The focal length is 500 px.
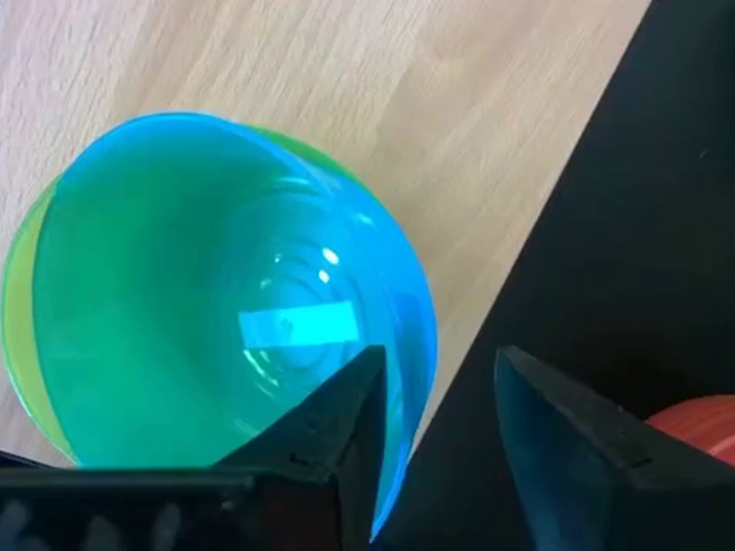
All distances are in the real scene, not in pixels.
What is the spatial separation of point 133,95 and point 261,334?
0.092 metres

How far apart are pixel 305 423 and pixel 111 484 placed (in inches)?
1.41

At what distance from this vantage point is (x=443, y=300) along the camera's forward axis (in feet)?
0.644

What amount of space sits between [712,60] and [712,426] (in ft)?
0.554

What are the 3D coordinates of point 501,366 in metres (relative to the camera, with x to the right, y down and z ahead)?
(0.027, 0.018, 0.098)

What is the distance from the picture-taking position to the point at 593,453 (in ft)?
0.203

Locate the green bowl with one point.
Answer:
[19, 299]

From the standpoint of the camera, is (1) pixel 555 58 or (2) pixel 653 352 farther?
(2) pixel 653 352

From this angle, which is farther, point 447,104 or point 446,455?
point 446,455

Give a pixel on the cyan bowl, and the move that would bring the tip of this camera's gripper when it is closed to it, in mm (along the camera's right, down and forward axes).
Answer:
(233,291), offset (-63, -15, 68)

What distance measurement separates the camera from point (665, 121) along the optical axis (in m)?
0.227

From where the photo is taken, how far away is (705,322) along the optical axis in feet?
0.826

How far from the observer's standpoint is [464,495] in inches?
10.04

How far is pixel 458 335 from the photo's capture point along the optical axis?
20.0 centimetres

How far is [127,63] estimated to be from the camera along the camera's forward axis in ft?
0.561

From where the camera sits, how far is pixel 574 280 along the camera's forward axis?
0.242 m

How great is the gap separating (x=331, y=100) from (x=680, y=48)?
0.169m

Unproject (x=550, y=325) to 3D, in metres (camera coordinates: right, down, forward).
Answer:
(0.092, 0.025, 0.244)
